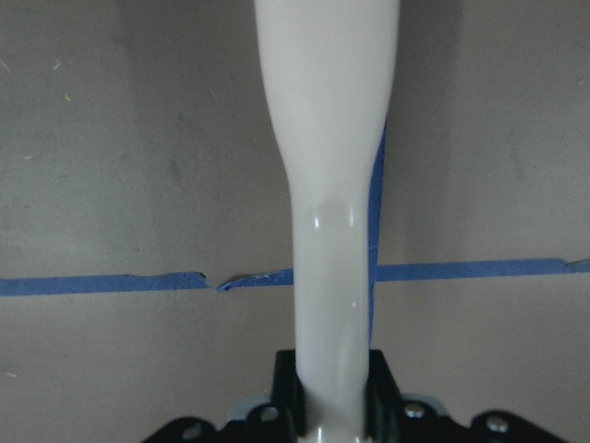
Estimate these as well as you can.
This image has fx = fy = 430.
The z-distance from the camera to the point at x=242, y=84 is 182 mm.
The distance between the lens and the point at x=177, y=230 is 207 mm.
Given the point at x=297, y=319 and the point at x=206, y=280, the farther one from the lens is the point at x=206, y=280.
The z-distance from the camera to the point at x=483, y=350 is 248 mm.
The distance from the camera to the point at x=442, y=187 is 206 mm.
The camera sees the point at x=522, y=392 at a depth of 264 mm.
As the crow flies, the point at x=483, y=350 to the point at x=297, y=319 is 161 mm.
The real-world distance between the point at x=242, y=84 and the point at x=442, y=187 is approximately 105 mm.
